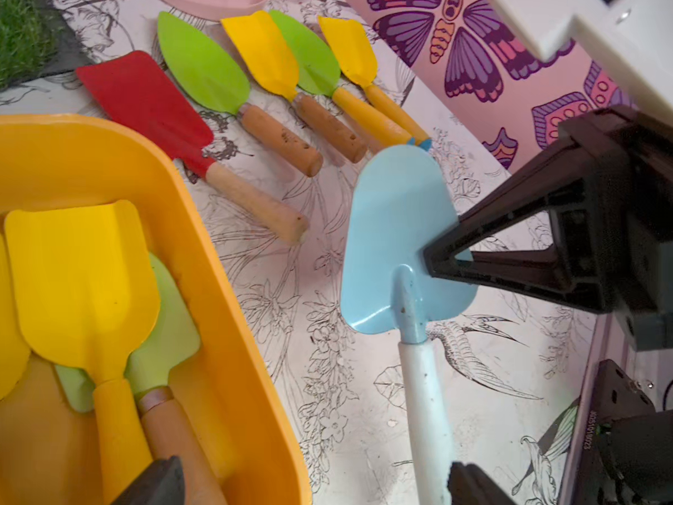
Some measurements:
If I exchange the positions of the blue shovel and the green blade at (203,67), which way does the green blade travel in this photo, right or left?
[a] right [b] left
[a] right

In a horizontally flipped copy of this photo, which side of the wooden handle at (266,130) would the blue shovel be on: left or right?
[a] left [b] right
[a] left

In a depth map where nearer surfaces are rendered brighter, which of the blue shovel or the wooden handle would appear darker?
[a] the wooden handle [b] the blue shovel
[a] the wooden handle

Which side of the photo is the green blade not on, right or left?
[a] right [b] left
[a] right

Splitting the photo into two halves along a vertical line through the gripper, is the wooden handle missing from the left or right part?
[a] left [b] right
[b] right

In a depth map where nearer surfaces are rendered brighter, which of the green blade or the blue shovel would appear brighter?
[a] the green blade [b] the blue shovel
[b] the blue shovel

